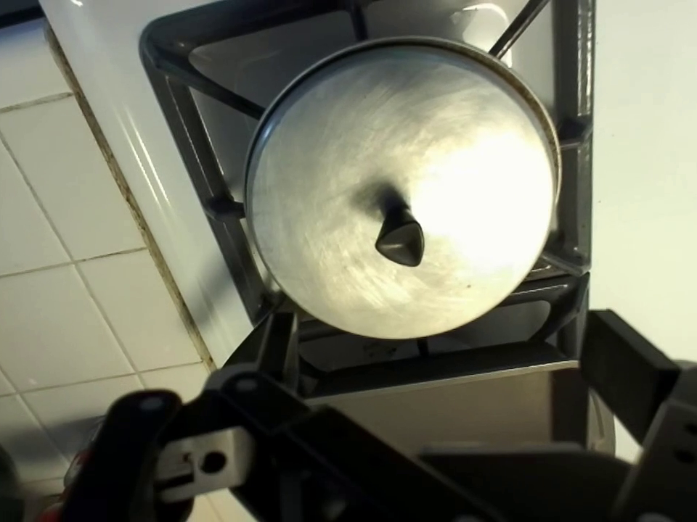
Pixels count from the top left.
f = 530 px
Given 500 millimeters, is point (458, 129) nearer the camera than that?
Yes
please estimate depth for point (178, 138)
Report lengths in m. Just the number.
0.348
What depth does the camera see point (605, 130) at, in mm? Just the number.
344
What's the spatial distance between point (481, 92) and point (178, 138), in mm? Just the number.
204
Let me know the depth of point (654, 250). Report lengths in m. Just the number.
0.390
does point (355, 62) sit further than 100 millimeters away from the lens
Yes
